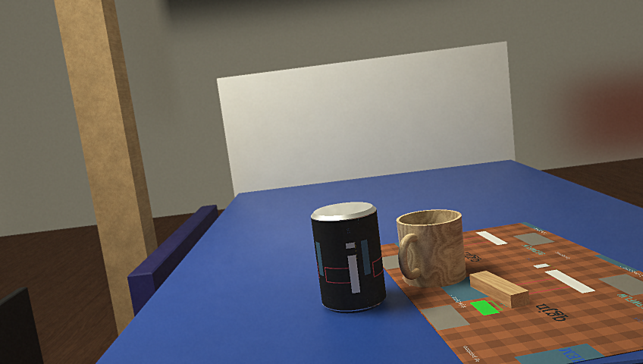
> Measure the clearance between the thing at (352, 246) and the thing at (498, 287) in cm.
9.7 centimetres.
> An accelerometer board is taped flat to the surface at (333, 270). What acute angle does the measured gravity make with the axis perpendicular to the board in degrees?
90°.
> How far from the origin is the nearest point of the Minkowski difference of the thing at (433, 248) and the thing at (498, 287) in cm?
1.9 centimetres.
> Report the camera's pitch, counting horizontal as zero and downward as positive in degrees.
9°.
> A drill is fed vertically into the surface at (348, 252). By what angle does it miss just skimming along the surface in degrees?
0°.
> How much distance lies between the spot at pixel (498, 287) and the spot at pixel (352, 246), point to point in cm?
16.1 centimetres.
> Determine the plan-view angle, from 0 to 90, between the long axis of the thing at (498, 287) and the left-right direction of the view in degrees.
73°.
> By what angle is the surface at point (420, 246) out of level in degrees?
89°.
